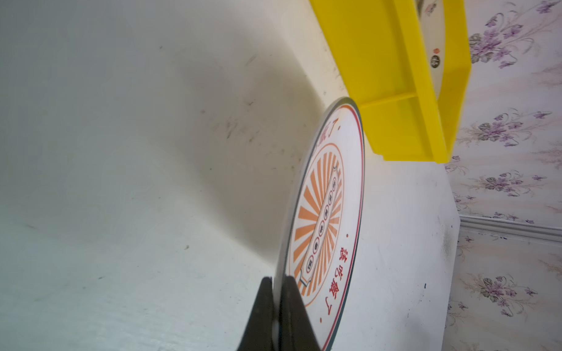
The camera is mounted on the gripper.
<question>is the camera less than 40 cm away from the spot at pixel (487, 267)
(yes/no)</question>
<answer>No.</answer>
